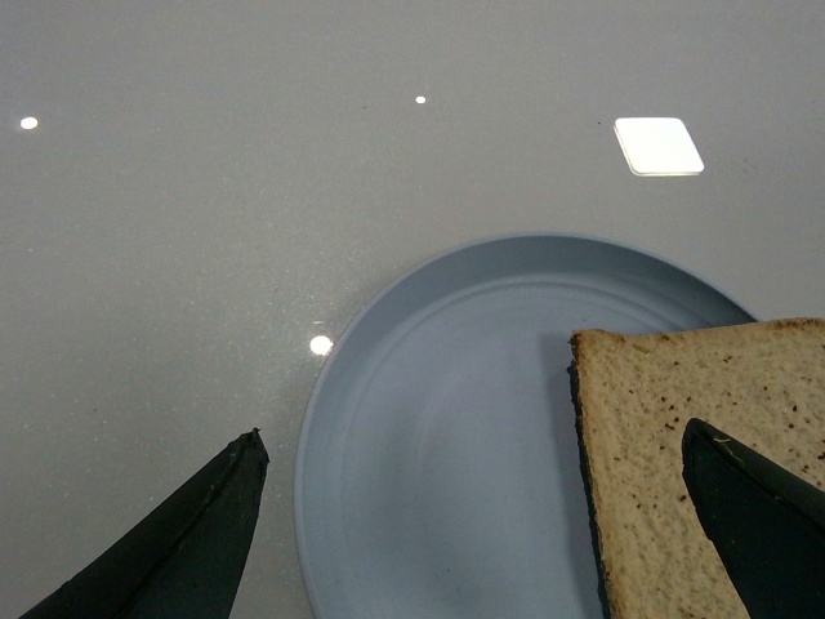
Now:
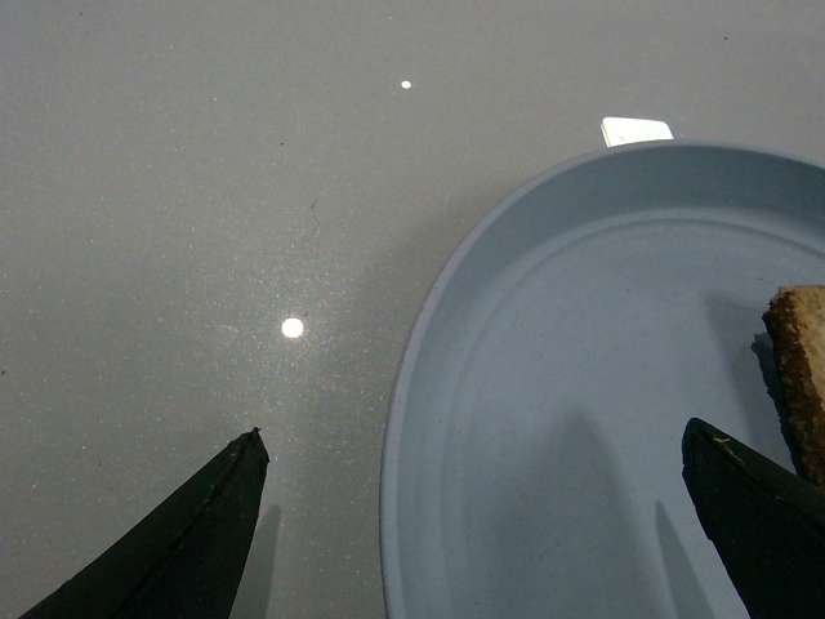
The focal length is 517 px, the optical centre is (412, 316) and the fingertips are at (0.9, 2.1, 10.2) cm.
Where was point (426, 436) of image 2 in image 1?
[331, 442]
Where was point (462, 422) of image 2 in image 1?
[358, 432]
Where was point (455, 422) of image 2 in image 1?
[354, 432]
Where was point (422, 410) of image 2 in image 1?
[327, 425]
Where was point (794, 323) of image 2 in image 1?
[574, 355]
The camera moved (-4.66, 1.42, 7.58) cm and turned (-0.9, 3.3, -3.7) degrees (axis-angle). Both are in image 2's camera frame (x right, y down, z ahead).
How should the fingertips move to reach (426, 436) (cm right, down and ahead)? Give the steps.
Match in image 1: (331, 442)
Lens distortion: small
Without the rotation = (331, 442) rotated by (0.9, -3.3, 3.7) degrees = (293, 428)
Disparity in x = 293 - 426 = -133 px
Pixels from centre = 293 - 412 = -119 px
Depth = (focal length * move right - pixels from centre * move ahead) / disparity = (517 * (-4.66) - (-119) * 7.58) / (-133) = (-2409.22 - (-902.02)) / (-133) = -1507.2 / (-133) = 11.3 cm
Right of the camera = (x - centre x) * depth / focal length = (426 - 412) * 11.3 / 517 = 0.3 cm
Down from the camera = (y - centre y) * depth / focal length = (436 - 316) * 11.3 / 517 = 2.6 cm
From the fingertips = (right, down, depth) - fingertips = (0.3, 2.6, 11.3) - (0.9, 2.1, 10.2) = (-0.6, 0.5, 1.1) cm
Would closing now pinch that exact spot? maybe
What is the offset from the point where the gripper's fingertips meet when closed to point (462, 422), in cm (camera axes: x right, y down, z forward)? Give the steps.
Match in image 1: (358, 432)
Lens distortion: small
Without the rotation = (358, 432) rotated by (0.9, -3.3, 3.7) degrees = (321, 420)
Disparity in x = 321 - 462 = -141 px
Pixels from centre = 321 - 412 = -91 px
Depth = (focal length * move right - pixels from centre * move ahead) / disparity = (517 * (-4.66) - (-91) * 7.58) / (-141) = (-2409.22 - (-689.78)) / (-141) = -1719.44 / (-141) = 12.2 cm
Right of the camera = (x - centre x) * depth / focal length = (462 - 412) * 12.2 / 517 = 1.2 cm
Down from the camera = (y - centre y) * depth / focal length = (422 - 316) * 12.2 / 517 = 2.5 cm
From the fingertips = (right, down, depth) - fingertips = (1.2, 2.5, 12.2) - (0.9, 2.1, 10.2) = (0.3, 0.4, 2.0) cm
Would closing now pinch that exact spot? no
